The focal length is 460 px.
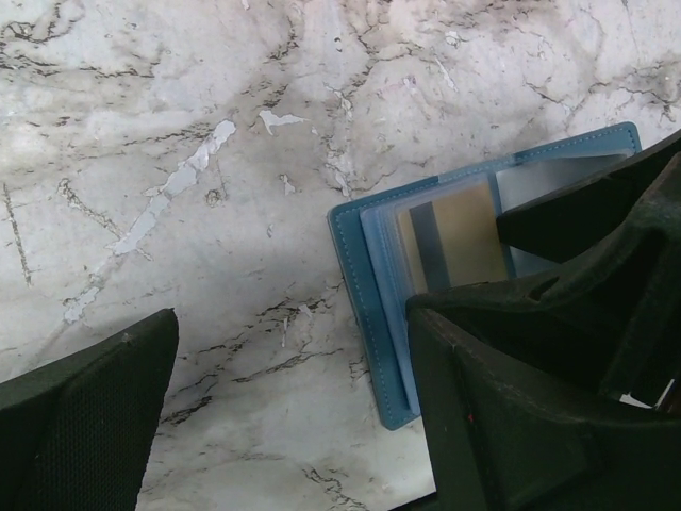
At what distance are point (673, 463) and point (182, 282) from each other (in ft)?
0.490

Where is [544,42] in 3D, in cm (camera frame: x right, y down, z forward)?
(10.6, -11.1, 24.5)

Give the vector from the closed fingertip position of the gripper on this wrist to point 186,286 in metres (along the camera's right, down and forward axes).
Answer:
(-0.041, -0.009, 0.018)

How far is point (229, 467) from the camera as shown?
0.176 meters

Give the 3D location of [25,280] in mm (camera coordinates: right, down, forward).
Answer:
(-102, 8, 143)

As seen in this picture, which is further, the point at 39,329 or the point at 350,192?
the point at 350,192

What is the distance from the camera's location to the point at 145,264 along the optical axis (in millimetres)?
159

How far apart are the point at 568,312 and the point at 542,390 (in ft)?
0.143

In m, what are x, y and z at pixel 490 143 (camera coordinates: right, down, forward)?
(0.073, -0.055, 0.230)

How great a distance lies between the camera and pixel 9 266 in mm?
140

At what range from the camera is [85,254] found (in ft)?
0.493

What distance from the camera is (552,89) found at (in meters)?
0.249

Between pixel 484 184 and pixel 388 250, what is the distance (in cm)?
6.3

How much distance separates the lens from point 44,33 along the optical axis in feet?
0.469

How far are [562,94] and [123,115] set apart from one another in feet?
0.721

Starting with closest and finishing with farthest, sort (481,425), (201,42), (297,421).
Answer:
(481,425), (201,42), (297,421)

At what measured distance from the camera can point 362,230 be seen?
0.643ft

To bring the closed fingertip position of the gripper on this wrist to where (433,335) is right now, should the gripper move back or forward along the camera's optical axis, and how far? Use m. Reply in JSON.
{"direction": "back", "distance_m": 0.026}

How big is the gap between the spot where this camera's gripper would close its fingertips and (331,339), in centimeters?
5.0

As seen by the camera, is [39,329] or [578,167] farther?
[578,167]

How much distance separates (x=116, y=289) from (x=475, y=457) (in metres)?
0.125

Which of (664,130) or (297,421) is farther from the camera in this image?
(664,130)

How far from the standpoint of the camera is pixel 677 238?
0.082 meters

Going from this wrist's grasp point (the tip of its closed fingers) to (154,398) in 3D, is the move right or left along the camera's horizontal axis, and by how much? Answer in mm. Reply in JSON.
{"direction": "left", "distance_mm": 36}

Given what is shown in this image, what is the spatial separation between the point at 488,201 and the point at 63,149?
0.180m

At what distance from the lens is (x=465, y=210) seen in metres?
0.218

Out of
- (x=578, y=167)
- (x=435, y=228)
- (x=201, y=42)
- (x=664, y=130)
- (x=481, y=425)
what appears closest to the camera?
(x=481, y=425)
